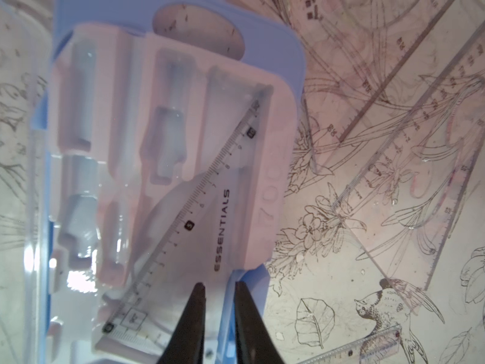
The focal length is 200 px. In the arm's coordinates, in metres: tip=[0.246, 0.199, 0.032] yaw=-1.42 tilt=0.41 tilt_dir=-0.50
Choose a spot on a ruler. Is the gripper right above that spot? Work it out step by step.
Ruler: pixel (379, 345)
Spot straight below the gripper: (217, 284)
Offset right in the picture ≈ 0.149 m
Offset up in the picture ≈ -0.095 m
Picture right, in the arm's axes = (cos(yaw), sin(yaw)) = (cos(-1.42), sin(-1.42)) = (0.150, -0.989)
Picture up, in the arm's axes = (-sin(yaw), cos(yaw)) = (0.989, 0.150)
Move = offset right · picture right + offset up · picture up = 0.149 · (0.150, -0.989) + (-0.095) · (0.989, 0.150) = (-0.072, -0.162) m
Goal = tip + move = (0.246, 0.199) + (-0.072, -0.162) = (0.174, 0.037) m
Length of the move = √((-0.072)² + (-0.162)²) = 0.177 m
Lined up (within 0.02 m)? 0.177 ≥ 0.02, so no
